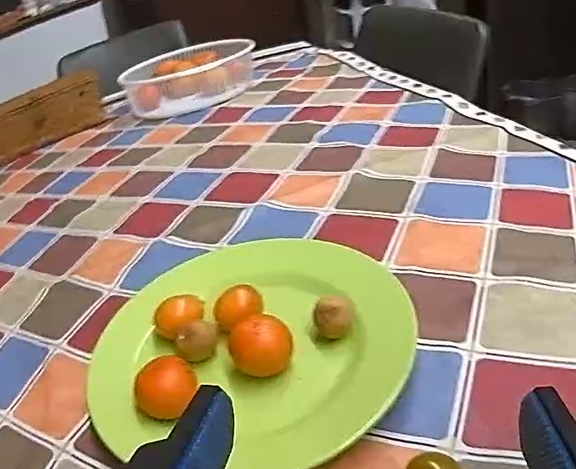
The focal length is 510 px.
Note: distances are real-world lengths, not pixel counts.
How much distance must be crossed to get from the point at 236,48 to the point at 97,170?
40.5cm

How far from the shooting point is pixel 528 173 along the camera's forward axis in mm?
479

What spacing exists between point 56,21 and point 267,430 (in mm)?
1910

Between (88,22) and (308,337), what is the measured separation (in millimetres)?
1842

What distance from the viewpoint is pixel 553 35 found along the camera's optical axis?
6.840 feet

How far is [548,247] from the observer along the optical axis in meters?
0.371

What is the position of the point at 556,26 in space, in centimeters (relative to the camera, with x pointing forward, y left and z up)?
(206.3, -123.6, 102.4)

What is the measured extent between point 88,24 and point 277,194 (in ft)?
5.366

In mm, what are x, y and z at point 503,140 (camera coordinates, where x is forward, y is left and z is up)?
(551, -246, 112)

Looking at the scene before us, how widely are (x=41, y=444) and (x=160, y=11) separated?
91.00 inches

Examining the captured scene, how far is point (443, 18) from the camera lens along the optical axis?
0.742 m

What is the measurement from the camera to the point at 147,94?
0.849m

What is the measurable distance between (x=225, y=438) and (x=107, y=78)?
1.264 meters

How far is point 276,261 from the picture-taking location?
39.8 cm

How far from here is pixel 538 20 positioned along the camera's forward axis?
202.2 centimetres

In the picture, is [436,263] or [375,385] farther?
[436,263]

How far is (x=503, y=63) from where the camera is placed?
2.042m

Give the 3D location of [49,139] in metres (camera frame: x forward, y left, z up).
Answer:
(0.902, 0.463, 0.182)

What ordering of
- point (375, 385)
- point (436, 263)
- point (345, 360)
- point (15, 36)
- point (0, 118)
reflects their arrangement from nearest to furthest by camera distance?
1. point (375, 385)
2. point (345, 360)
3. point (436, 263)
4. point (0, 118)
5. point (15, 36)

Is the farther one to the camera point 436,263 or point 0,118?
point 0,118

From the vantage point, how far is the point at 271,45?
2.484m

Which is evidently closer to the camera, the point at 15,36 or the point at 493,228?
the point at 493,228

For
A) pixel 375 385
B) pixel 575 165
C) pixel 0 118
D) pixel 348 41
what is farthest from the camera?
pixel 348 41
